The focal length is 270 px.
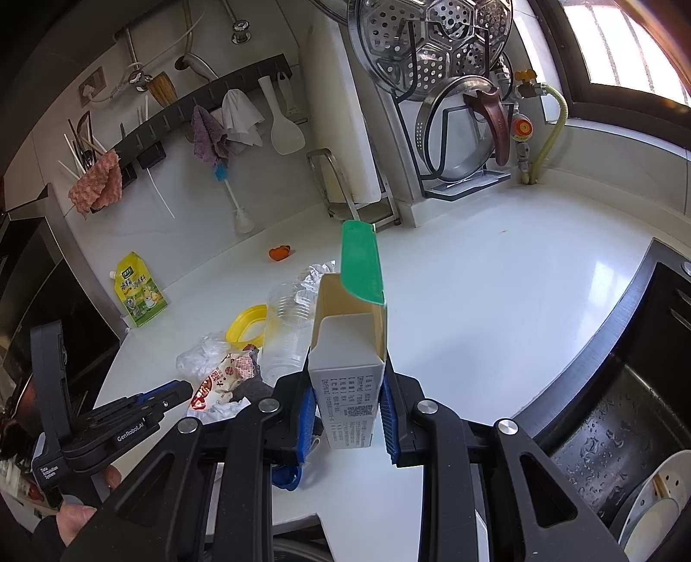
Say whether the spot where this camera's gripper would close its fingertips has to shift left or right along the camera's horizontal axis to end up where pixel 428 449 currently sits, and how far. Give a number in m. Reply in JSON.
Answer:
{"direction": "right", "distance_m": 0.022}

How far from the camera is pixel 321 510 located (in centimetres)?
13.9

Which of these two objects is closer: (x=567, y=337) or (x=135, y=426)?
(x=135, y=426)

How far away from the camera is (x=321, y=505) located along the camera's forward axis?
14.2cm

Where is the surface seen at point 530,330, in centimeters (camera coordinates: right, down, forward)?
(16.3, 3.2, 19.4)

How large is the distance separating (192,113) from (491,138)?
570mm

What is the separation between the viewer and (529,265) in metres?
0.257

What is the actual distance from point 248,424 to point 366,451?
133 millimetres

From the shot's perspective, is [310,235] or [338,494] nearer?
[338,494]

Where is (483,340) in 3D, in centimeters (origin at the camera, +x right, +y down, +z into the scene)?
(12.0, 4.0, 21.0)

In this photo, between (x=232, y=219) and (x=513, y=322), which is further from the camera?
(x=232, y=219)

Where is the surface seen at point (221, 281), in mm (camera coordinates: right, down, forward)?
(-282, -30, 553)

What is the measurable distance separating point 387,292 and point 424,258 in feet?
0.258

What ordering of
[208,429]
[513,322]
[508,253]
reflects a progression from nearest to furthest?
[208,429] < [513,322] < [508,253]

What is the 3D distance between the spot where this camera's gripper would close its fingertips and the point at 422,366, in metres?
0.108

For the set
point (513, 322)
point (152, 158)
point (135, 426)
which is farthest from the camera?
point (152, 158)

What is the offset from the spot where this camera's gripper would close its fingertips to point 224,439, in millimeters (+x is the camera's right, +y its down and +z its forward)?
(-39, 8, -62)

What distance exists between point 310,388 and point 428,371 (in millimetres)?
144

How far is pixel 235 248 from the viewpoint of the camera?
0.602 m

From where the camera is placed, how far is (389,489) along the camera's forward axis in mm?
140

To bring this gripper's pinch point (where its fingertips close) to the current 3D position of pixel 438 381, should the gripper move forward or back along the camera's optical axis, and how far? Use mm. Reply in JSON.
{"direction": "forward", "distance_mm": 67}

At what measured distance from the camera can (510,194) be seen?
0.419 metres

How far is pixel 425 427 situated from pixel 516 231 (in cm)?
35.5

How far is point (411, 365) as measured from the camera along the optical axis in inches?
8.61

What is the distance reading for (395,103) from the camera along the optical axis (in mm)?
323

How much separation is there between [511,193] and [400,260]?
30.0 cm

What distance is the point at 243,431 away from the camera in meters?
0.065
